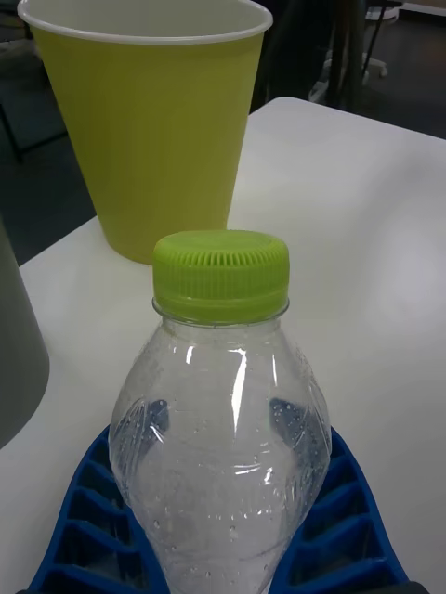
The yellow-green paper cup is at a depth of 27.3 cm.
